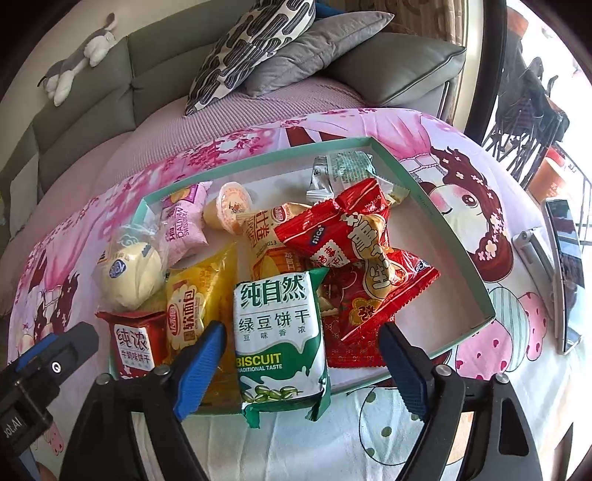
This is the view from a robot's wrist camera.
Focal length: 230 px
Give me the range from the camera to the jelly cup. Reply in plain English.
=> The depth of the jelly cup is 18.7 centimetres.
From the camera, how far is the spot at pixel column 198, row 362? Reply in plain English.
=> Along the camera's viewing axis, the spot at pixel column 198, row 362 is 7.8 centimetres out.
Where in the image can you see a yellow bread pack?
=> column 195, row 300
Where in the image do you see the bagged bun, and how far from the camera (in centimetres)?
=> column 129, row 273, 11.2 centimetres
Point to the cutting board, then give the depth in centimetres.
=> The camera can't see the cutting board from here.
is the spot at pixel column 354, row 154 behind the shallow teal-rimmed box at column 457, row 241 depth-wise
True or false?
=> true
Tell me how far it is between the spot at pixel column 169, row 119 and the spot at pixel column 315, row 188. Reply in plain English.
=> The spot at pixel column 169, row 119 and the spot at pixel column 315, row 188 sit about 52.0 centimetres from each other.
